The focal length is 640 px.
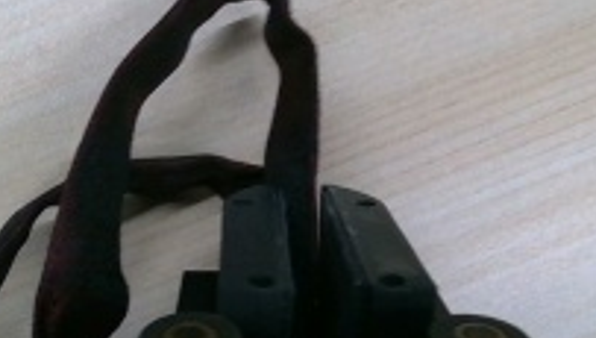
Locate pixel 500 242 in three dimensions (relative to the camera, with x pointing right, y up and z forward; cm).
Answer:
(3.9, -1.4, 12.5)

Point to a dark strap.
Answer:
(104, 166)

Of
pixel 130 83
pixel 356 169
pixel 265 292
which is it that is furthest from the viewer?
pixel 356 169

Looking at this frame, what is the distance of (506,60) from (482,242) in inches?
1.36

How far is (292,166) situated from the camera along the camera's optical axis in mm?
99

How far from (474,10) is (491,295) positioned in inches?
2.13

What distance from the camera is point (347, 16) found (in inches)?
4.80

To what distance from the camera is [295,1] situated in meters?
0.121

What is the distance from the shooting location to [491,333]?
7.7cm

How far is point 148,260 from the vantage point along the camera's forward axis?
0.113 meters

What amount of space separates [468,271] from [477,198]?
0.047 ft

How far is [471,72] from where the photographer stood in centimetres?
12.5

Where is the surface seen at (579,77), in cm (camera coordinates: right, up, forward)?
(5.3, 1.7, 12.8)

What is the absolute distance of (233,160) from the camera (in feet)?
0.369

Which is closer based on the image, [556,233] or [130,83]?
[130,83]

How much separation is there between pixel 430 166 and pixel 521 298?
0.032 metres

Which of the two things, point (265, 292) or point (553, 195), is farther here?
point (553, 195)

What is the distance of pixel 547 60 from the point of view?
12.7 cm
